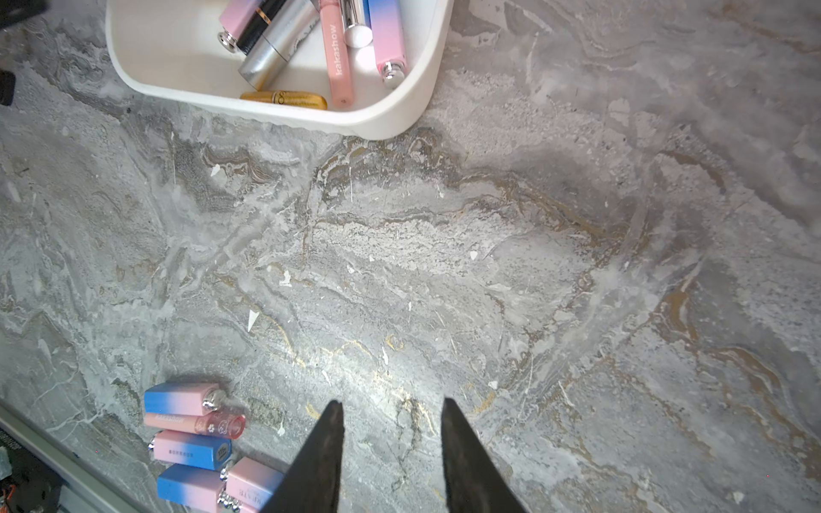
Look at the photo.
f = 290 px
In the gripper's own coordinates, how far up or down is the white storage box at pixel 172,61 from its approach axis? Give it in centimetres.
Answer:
You'd move 11.4 cm up.
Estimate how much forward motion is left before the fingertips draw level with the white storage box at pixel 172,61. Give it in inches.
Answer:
Something like 8.4 in.
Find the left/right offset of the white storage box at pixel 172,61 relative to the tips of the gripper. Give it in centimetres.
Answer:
18.4 cm to the left.
